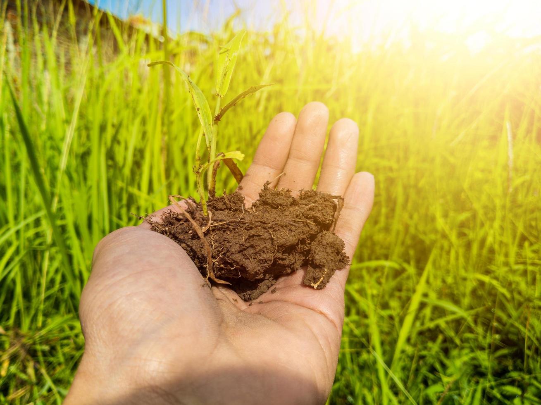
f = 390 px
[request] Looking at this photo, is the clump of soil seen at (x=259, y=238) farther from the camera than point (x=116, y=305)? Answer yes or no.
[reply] yes
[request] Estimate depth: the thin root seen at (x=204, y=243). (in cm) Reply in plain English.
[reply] Looking through the camera, the thin root seen at (x=204, y=243) is about 16.3 centimeters away.
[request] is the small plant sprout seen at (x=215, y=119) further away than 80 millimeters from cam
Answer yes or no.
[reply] yes
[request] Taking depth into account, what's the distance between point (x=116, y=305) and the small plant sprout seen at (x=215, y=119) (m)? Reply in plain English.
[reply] A straight line from point (x=116, y=305) to the small plant sprout seen at (x=215, y=119) would be 0.086 meters long.
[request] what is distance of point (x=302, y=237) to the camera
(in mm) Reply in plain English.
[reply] From where the picture was taken, point (x=302, y=237) is about 180 millimeters away.
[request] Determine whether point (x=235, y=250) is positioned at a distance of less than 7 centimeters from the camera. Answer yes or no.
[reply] no
